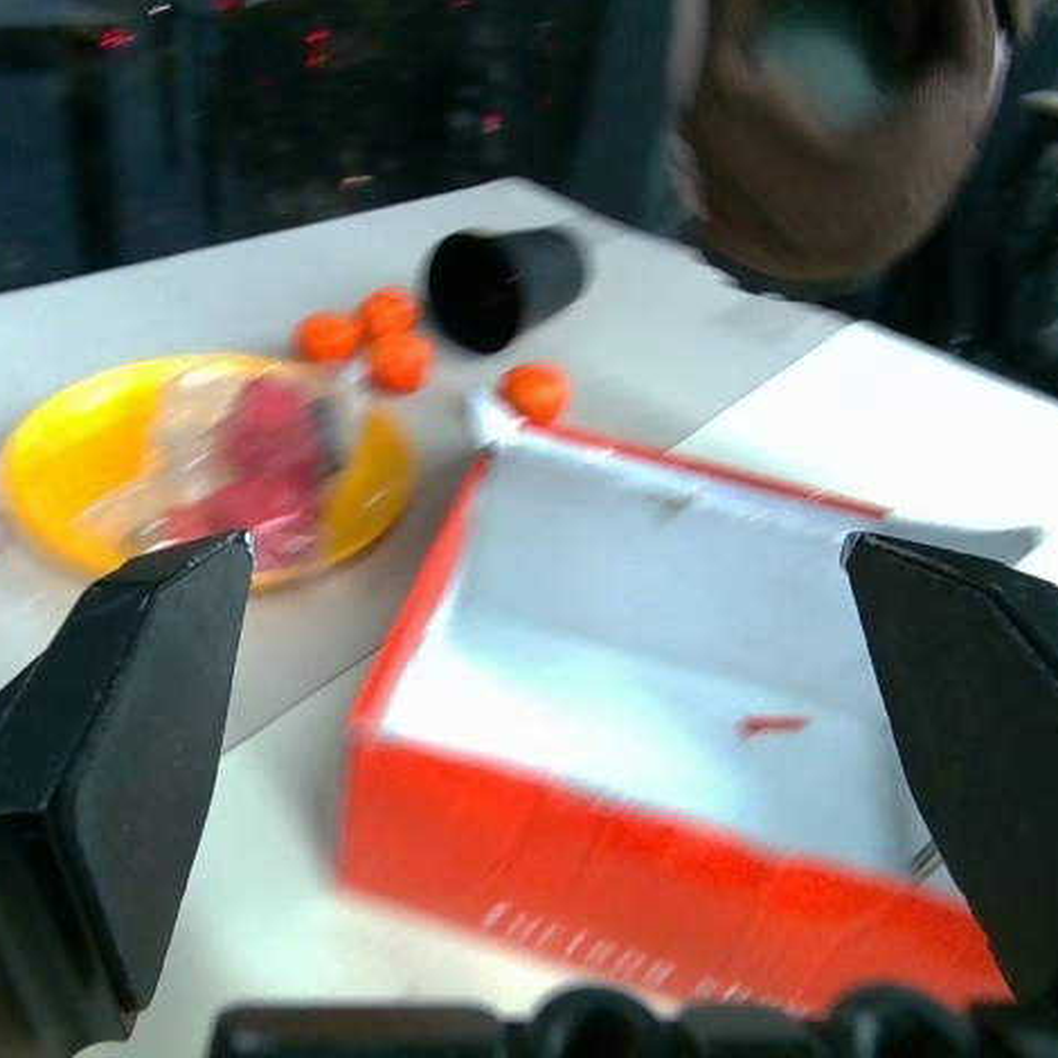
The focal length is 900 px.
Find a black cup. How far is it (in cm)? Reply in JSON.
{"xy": [476, 305], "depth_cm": 62.5}
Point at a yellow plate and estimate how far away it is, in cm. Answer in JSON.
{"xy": [77, 449], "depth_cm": 43.8}
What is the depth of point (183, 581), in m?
0.08
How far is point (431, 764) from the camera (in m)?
0.23
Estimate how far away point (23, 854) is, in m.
0.06
